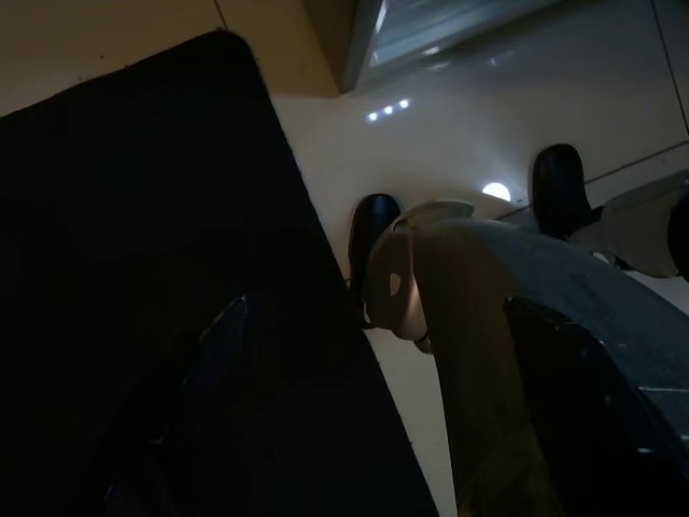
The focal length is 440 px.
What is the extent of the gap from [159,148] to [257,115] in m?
0.143

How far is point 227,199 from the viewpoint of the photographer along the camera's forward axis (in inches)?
24.15

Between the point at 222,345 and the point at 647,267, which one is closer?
the point at 222,345

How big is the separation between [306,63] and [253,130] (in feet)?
0.391

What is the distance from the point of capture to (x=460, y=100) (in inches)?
24.59

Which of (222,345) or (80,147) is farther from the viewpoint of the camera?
(80,147)

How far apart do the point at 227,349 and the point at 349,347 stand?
0.556 m

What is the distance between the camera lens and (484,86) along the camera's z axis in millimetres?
626

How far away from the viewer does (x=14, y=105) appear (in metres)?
0.587

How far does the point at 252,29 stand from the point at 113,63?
19.5 cm

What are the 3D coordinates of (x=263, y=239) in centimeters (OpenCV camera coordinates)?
(-12.4, -2.4, 62.1)

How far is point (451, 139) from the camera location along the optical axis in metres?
0.628

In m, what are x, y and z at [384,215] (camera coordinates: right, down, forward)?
(0.048, -0.057, 0.618)

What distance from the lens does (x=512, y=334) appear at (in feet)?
0.359

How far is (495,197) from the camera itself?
63.9cm

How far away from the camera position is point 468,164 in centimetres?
63.2

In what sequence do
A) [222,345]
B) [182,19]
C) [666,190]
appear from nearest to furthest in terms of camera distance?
[222,345]
[666,190]
[182,19]

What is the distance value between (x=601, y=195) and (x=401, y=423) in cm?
45.5

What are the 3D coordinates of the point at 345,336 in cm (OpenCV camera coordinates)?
(-0.8, 11.7, 64.1)

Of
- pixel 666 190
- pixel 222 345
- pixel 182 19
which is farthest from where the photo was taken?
pixel 182 19

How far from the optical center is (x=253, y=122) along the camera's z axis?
60.6 cm

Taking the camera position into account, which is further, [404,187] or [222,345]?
[404,187]

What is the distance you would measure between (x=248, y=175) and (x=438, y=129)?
10.98 inches
